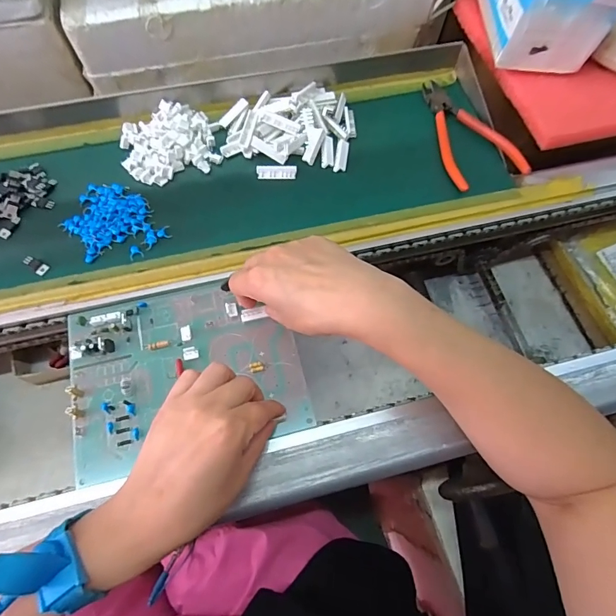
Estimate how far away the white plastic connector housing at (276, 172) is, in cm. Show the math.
Edge pixels: (256, 172), (296, 172)
Actual size across the view ≈ 4.1 cm
Apparent size = 296 - 256 = 40 px
Focal length ≈ 420 px
Distance = focal length · actual size / apparent size = 420 · 4.1 / 40 = 43.0 cm
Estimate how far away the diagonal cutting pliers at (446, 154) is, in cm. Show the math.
Edge pixels: (422, 87), (530, 172)
Actual size across the view ≈ 14.6 cm
Apparent size = √((530 - 422)² + (172 - 87)²) = 137 px
Distance = focal length · actual size / apparent size = 420 · 14.6 / 137 = 44.8 cm
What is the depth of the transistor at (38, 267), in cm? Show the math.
Edge pixels: (24, 257), (47, 273)
Actual size across the view ≈ 2.5 cm
Apparent size = √((47 - 24)² + (273 - 257)²) = 28 px
Distance = focal length · actual size / apparent size = 420 · 2.5 / 28 = 37.5 cm
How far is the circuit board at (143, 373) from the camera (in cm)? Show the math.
Edge pixels: (70, 414), (299, 356)
Actual size across the view ≈ 19.8 cm
Apparent size = √((299 - 70)² + (414 - 356)²) = 236 px
Distance = focal length · actual size / apparent size = 420 · 19.8 / 236 = 35.2 cm
